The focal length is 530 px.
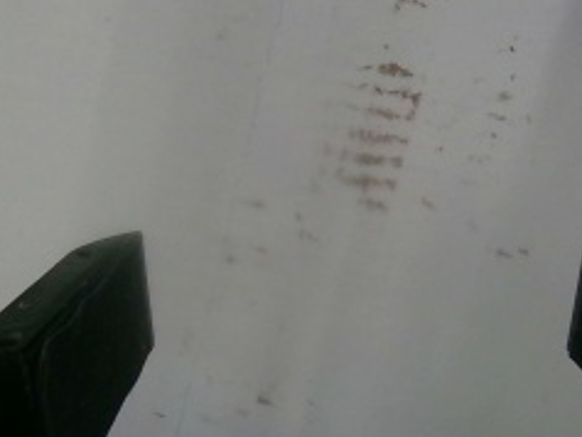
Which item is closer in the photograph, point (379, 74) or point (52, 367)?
point (52, 367)

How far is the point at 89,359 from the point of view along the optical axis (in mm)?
76

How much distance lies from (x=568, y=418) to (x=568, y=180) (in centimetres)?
12.0

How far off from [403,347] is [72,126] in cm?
20.7

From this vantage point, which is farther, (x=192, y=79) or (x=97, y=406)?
(x=192, y=79)

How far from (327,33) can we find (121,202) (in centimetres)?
13.7

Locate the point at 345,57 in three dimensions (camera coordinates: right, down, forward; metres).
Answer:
(0.027, -0.079, 0.264)

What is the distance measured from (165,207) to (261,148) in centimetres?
5.9

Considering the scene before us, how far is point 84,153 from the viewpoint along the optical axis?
0.284 meters

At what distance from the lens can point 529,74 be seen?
0.253m

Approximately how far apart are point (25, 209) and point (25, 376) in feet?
0.836

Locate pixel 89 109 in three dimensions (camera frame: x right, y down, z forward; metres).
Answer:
(-0.105, -0.057, 0.282)

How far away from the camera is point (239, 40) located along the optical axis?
10.64 inches

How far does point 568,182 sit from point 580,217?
18 mm

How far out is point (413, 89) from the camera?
0.855 feet

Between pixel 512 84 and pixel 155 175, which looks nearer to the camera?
pixel 512 84

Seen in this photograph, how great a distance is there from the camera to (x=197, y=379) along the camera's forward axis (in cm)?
28.4

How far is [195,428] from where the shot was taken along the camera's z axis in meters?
0.286

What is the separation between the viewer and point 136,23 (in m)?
0.276

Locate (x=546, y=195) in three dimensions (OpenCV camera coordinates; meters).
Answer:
(0.125, -0.011, 0.256)

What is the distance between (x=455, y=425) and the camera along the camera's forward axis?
0.269 metres
